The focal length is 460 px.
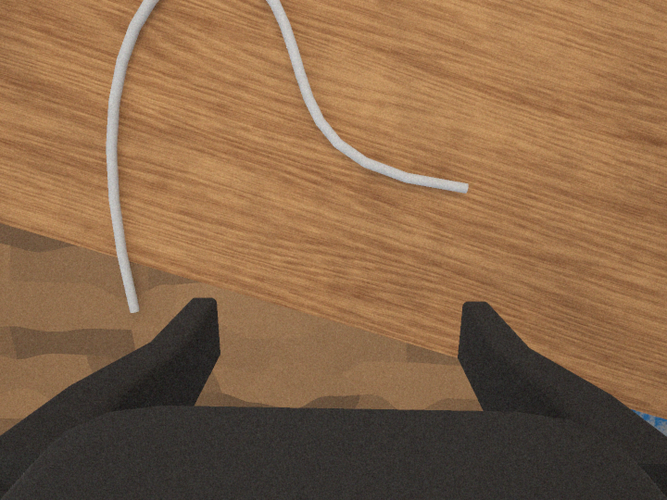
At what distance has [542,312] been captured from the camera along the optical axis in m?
0.331

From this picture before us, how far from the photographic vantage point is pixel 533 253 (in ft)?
1.049

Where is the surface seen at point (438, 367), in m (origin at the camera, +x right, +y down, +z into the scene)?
(0.079, 0.089, 0.346)

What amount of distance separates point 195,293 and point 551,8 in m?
0.300

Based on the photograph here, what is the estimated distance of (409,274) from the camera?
1.072 feet

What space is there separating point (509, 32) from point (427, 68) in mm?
53

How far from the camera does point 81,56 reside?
29.5 centimetres

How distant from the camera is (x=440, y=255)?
32.2cm

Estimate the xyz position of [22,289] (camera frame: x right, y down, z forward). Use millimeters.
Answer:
(-231, 29, 340)

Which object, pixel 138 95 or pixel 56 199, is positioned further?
pixel 56 199

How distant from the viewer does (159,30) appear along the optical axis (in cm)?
28.9

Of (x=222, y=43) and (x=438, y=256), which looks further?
(x=438, y=256)

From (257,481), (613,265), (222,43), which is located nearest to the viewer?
(257,481)

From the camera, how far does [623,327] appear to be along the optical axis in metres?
0.332

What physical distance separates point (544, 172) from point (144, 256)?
11.14 inches

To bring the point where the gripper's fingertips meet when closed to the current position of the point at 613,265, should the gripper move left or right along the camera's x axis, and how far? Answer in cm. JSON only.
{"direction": "right", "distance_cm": 19.4}

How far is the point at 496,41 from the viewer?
28.5 centimetres

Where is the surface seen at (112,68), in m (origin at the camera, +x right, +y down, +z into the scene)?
(-0.143, -0.118, 0.296)

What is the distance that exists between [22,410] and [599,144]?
0.473 metres

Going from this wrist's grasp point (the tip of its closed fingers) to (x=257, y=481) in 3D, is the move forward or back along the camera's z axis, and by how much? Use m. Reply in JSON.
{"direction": "back", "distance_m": 0.096}

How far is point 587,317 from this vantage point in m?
0.331

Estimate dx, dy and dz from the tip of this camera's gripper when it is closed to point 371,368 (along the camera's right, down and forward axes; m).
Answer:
(0.028, 0.065, 0.206)

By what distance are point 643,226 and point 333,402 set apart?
0.255 meters

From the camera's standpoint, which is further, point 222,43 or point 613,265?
point 613,265

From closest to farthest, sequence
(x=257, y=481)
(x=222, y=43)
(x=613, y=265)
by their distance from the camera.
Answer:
(x=257, y=481), (x=222, y=43), (x=613, y=265)

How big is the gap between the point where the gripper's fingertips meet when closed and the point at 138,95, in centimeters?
24.1

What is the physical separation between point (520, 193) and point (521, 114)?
52 millimetres
